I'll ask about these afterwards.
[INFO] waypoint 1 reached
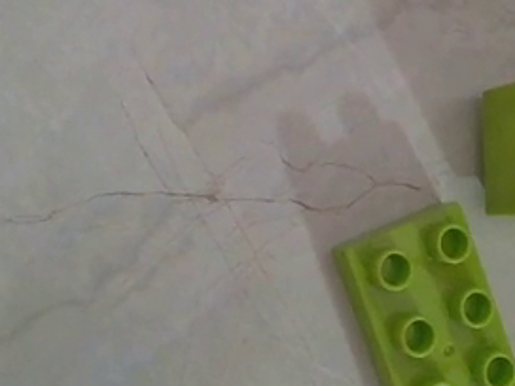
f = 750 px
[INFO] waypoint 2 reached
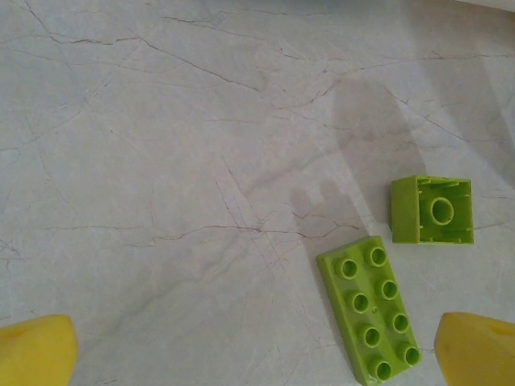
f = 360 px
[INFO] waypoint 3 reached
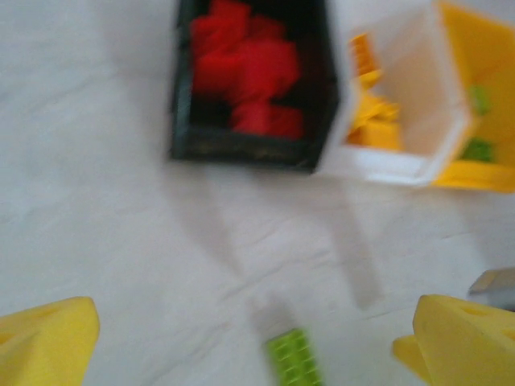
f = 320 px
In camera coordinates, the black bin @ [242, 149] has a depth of 23.9 cm.
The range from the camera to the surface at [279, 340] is 22.9 cm.
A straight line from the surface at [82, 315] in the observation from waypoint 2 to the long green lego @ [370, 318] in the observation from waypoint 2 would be 12.4 cm long.
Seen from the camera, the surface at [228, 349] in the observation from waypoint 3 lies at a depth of 22.5 cm.
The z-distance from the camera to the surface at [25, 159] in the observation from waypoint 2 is 14.3 cm.
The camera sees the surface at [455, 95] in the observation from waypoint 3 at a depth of 27.2 cm.
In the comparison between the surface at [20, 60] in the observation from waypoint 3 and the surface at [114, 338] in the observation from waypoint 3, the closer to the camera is the surface at [114, 338] in the observation from waypoint 3.
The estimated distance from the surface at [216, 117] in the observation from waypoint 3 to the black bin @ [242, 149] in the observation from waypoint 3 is 4.7 cm.
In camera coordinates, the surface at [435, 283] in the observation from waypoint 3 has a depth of 30.3 cm.
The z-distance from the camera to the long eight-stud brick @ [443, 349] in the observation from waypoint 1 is 17.2 cm.
